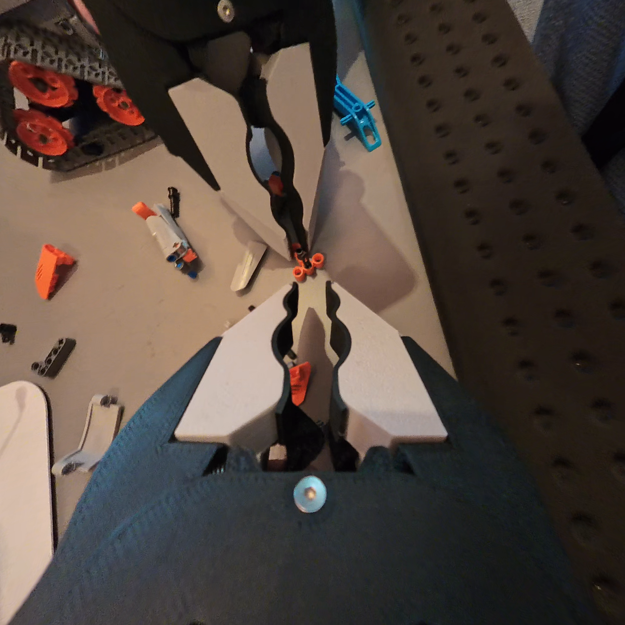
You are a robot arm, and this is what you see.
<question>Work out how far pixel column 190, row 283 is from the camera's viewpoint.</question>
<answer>19.7 cm</answer>
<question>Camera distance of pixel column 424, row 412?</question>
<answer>6.8 cm</answer>
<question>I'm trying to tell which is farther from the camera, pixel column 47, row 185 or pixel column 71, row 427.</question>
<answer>pixel column 47, row 185</answer>
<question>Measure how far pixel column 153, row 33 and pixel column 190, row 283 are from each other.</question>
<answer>13.4 cm</answer>
